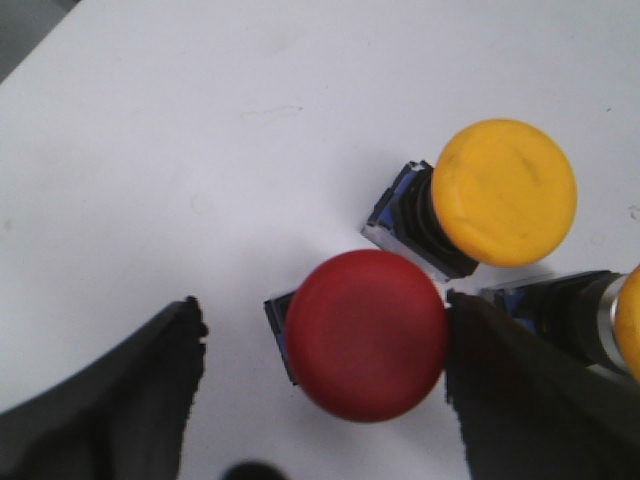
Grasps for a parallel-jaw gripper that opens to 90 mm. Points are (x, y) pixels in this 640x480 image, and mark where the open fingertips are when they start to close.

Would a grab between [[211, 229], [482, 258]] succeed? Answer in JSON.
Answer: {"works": false, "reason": "blocked"}

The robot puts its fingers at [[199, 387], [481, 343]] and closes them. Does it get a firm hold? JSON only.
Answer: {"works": true}

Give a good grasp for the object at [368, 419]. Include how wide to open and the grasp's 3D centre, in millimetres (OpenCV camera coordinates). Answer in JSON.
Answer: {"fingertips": [[339, 184], [372, 479]], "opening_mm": 83, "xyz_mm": [10, 30, 141]}

